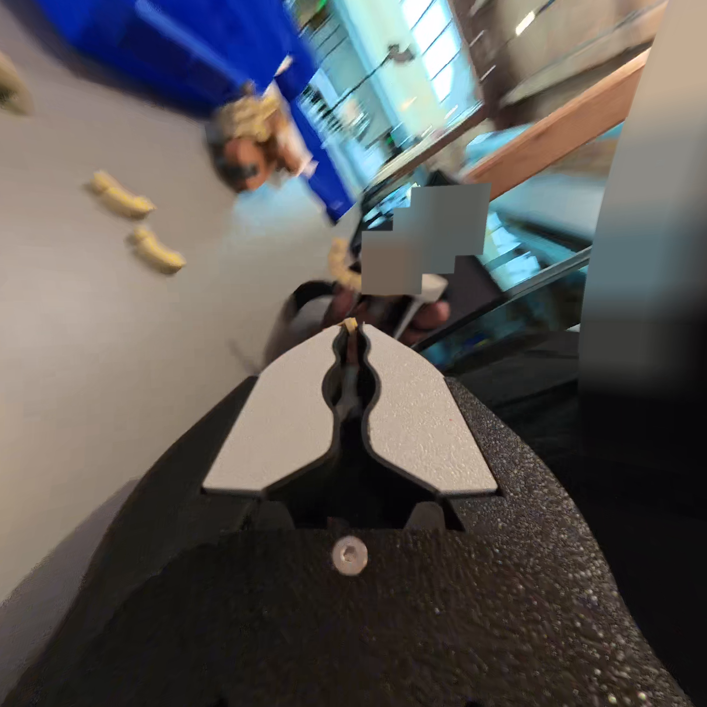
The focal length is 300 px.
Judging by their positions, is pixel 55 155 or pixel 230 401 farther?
pixel 55 155

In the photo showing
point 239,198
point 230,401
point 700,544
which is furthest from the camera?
point 239,198

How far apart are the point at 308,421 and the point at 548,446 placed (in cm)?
24.3

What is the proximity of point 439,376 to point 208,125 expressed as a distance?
1.202ft

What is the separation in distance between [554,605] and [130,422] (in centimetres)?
13.9

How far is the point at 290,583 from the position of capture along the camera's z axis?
0.046 metres

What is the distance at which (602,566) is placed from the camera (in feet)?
0.169

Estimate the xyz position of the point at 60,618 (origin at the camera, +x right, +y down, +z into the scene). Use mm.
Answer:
(-79, 72, 80)

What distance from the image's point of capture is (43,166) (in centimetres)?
13.3

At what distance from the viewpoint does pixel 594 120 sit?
1.339 m

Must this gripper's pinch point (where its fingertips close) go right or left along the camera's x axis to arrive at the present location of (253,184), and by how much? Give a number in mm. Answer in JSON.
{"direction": "left", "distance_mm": 98}

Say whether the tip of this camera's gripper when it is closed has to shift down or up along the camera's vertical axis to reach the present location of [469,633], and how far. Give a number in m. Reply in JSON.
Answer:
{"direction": "down", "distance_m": 0.050}

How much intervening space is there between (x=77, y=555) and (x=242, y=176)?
29.6 centimetres

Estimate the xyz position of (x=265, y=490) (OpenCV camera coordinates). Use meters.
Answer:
(-0.019, 0.029, 0.062)

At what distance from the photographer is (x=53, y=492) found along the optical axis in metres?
0.090

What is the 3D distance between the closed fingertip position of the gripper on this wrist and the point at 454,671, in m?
0.118

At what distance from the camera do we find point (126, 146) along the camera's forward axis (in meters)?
0.187

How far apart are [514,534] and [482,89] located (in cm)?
665.4

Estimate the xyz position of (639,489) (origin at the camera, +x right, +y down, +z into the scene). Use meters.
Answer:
(0.190, 0.091, 0.197)

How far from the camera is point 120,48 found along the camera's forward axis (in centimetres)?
19.5

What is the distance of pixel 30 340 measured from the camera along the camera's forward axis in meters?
0.101

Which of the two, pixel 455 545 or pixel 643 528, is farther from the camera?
pixel 643 528

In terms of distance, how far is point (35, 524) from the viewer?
0.275ft

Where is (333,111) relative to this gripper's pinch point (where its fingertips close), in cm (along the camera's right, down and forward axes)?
(-32.7, -393.6, 470.0)

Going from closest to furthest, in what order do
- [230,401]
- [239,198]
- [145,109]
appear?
[230,401]
[145,109]
[239,198]

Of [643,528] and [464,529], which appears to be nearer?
[464,529]

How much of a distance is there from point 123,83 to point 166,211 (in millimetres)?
115
